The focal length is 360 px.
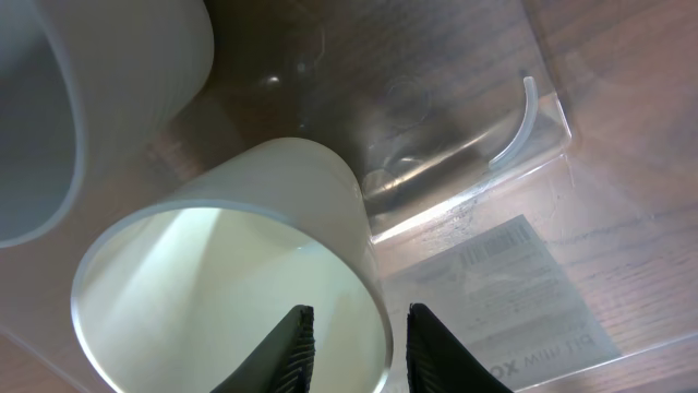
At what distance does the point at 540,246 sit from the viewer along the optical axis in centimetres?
16.7

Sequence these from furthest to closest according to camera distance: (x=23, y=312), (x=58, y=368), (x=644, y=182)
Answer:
(x=58, y=368) > (x=23, y=312) > (x=644, y=182)

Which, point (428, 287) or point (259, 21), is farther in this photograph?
point (428, 287)

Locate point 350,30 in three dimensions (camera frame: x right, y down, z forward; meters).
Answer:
(-0.001, -0.063, 0.132)

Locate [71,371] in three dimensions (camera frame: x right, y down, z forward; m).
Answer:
(-0.187, 0.116, 0.233)

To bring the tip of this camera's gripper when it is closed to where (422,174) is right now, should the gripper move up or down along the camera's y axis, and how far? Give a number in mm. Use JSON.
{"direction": "up", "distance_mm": 44}

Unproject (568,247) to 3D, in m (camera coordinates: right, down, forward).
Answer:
(0.102, 0.024, 0.166)

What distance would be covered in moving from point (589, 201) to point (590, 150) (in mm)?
24

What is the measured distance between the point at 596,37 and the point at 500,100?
38 millimetres

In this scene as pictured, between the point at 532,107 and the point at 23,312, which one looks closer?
the point at 532,107

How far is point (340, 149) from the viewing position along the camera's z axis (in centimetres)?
15.3

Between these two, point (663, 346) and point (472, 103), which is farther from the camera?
point (663, 346)

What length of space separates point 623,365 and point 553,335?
47mm

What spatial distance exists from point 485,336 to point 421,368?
0.152 m

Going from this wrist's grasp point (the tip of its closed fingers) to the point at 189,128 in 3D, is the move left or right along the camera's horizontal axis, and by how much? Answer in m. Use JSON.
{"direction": "left", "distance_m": 0.070}

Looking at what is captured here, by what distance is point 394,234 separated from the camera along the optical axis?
169mm

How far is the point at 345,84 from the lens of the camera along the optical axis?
0.461 ft

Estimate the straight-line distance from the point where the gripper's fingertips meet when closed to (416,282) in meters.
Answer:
0.092

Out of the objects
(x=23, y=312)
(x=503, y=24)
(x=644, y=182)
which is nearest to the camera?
(x=503, y=24)

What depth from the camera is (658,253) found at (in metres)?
0.165

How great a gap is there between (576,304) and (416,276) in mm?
84

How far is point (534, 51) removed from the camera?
0.131 m

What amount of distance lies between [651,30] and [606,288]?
11.8 centimetres

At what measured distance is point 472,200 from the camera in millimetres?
159

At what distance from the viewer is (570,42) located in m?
0.129

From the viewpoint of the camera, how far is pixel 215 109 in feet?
0.488

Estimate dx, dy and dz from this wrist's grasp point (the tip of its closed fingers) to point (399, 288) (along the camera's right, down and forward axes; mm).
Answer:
(25, 14, 88)
